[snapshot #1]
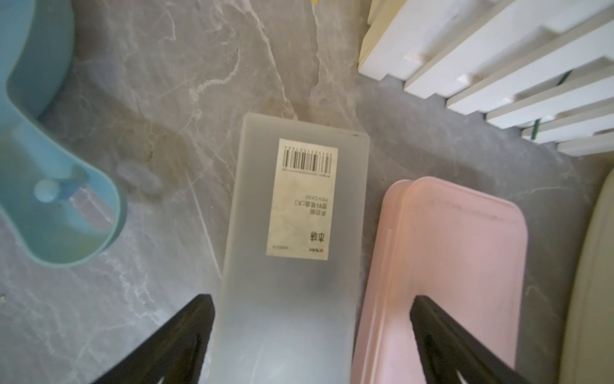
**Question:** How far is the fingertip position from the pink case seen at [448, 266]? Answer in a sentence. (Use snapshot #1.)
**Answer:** The gap between the jaw tips and the pink case seen at [448, 266] is about 3.3 inches.

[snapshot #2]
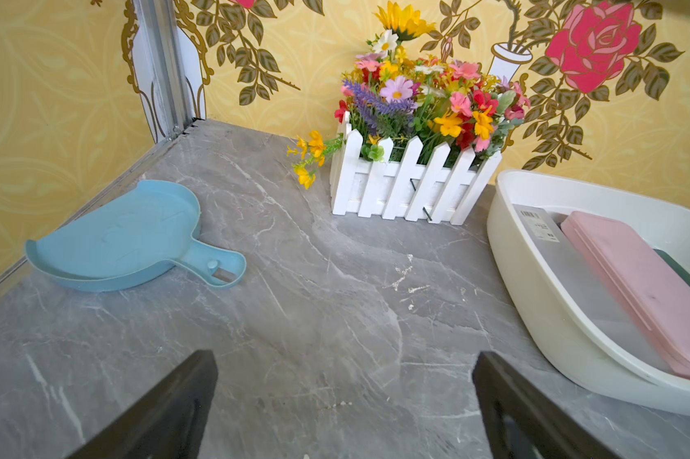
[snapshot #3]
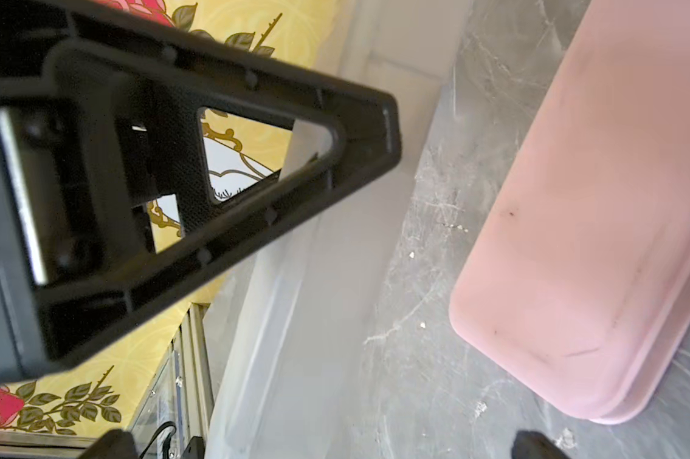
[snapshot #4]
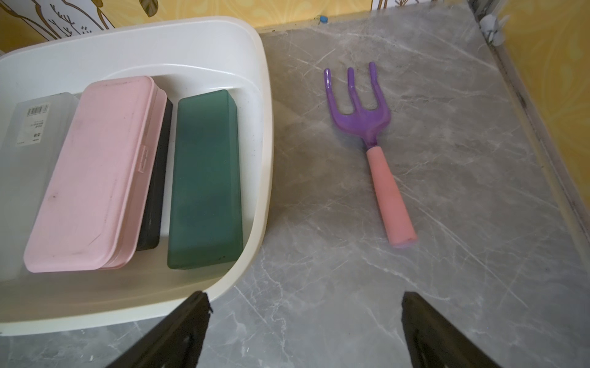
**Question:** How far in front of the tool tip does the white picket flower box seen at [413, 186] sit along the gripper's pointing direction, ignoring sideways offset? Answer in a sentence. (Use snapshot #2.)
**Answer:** Ignoring sideways offset, the white picket flower box seen at [413, 186] is ahead of the fingertips along the approach axis by 11.1 inches.

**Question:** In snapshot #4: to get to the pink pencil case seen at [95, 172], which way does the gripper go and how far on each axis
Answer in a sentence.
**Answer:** I can touch the pink pencil case seen at [95, 172] with my fingertips by moving 8.3 inches to the left, 0.2 inches up and 5.1 inches forward.

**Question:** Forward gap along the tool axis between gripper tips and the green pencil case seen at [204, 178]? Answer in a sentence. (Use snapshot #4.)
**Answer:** The forward offset of the green pencil case seen at [204, 178] from the gripper's fingertips along the tool axis is 5.8 inches.

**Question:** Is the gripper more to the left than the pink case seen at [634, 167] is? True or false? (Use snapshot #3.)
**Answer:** True.

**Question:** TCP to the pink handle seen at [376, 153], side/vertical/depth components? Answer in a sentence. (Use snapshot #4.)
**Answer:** The end effector reaches the pink handle seen at [376, 153] with its fingertips after moving 3.4 inches to the right, 0.5 inches up and 6.4 inches forward.

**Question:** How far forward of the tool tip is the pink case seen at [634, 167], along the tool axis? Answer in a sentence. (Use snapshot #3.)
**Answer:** Along the tool axis, the pink case seen at [634, 167] sits beyond the tool tip by 4.0 inches.

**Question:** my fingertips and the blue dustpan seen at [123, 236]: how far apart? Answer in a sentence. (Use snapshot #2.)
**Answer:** The Euclidean distance from the gripper fingertips to the blue dustpan seen at [123, 236] is 12.0 inches.

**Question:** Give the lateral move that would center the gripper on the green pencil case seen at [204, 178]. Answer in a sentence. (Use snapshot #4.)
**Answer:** For the fingers to line up with the green pencil case seen at [204, 178], the hand should shift 4.3 inches to the left.

